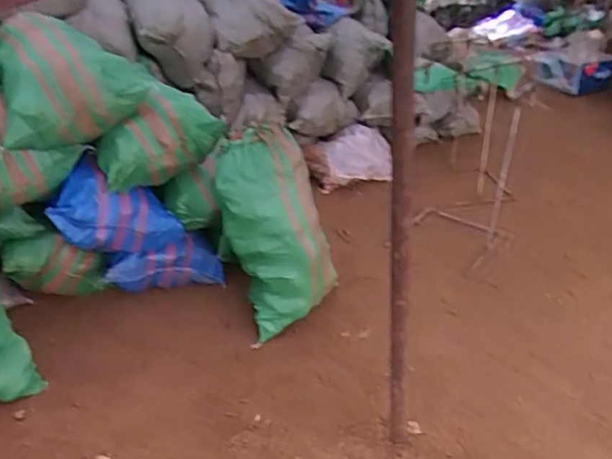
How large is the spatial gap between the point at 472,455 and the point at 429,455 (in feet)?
0.379

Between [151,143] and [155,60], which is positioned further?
[155,60]

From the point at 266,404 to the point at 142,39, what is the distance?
1.707 meters

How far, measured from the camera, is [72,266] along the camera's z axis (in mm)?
2084

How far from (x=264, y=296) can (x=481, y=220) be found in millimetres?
1119

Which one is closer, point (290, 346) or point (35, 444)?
point (35, 444)

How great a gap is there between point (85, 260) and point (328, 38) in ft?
4.803

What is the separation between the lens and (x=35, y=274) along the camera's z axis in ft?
6.634

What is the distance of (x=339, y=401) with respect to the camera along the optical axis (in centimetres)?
170.8

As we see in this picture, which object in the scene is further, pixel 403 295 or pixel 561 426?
pixel 561 426

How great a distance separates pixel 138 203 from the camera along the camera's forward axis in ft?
6.465

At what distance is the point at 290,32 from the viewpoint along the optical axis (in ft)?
9.093

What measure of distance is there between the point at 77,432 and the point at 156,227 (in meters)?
0.708

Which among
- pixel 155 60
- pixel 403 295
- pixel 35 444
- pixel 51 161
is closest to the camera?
pixel 403 295

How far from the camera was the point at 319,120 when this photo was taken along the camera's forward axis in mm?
2929

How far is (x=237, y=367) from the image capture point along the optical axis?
1.860 meters

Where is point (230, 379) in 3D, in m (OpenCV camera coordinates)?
(-0.236, 0.470, 1.809)

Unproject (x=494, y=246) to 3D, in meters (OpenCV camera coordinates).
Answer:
(0.783, 0.071, 2.379)

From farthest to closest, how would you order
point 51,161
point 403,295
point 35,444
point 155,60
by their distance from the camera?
1. point 155,60
2. point 51,161
3. point 35,444
4. point 403,295

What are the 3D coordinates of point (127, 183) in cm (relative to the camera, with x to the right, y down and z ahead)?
(-60.9, -15.7, 198.5)

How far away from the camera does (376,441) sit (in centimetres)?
159.0

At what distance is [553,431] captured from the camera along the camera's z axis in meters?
1.676

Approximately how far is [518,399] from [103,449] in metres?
1.249
